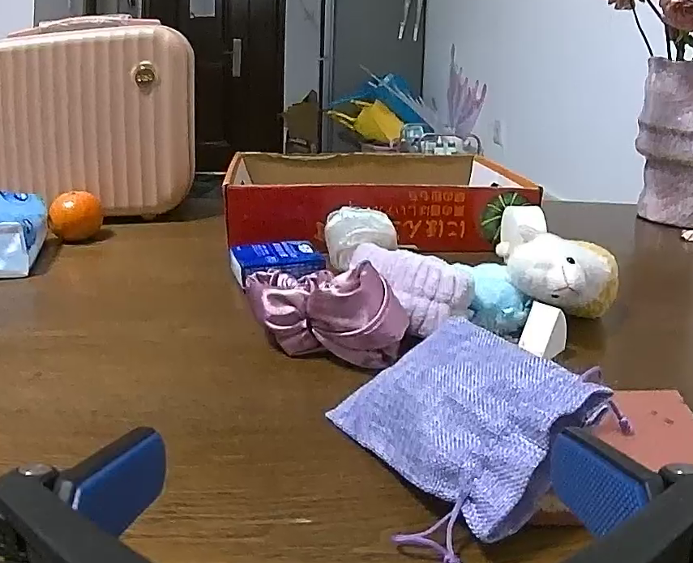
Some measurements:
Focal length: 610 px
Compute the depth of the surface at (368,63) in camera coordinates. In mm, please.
3146 millimeters
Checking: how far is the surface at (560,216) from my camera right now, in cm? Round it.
80 centimeters
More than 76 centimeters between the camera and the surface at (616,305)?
No
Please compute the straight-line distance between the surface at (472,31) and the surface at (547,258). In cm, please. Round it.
224 centimeters
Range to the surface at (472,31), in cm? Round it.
236 centimeters
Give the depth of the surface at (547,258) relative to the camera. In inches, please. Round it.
16 inches
